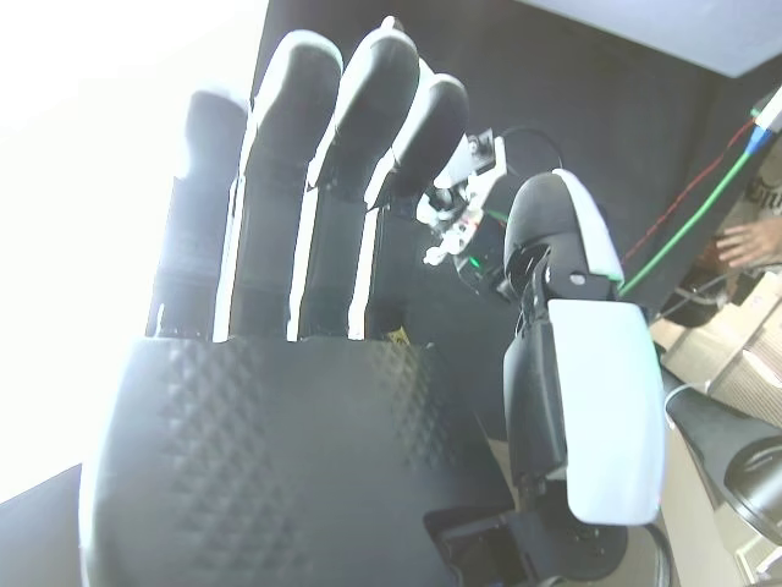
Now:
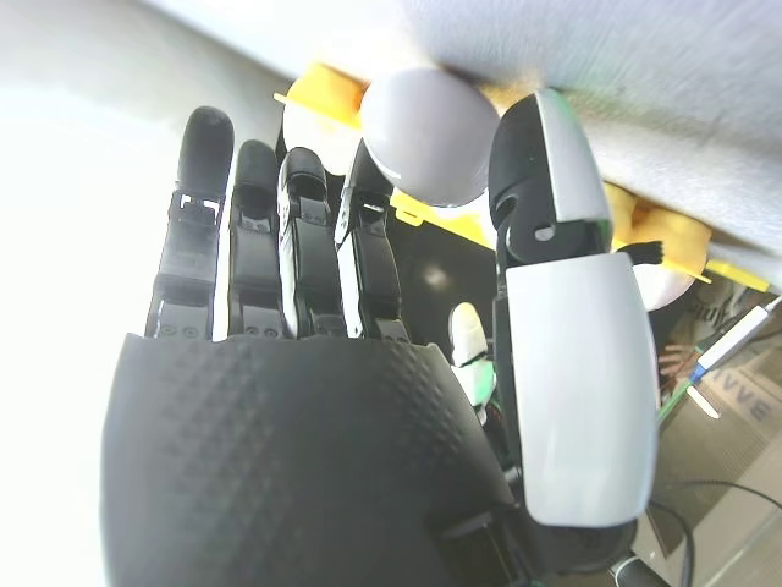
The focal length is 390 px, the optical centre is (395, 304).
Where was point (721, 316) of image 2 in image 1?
out of view
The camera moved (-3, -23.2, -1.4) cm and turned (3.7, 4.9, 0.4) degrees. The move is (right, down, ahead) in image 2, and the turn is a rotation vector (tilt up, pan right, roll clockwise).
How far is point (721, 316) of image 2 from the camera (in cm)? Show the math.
Match in image 1: out of view, so can't triangulate
Depth by eye: about 101.6 cm
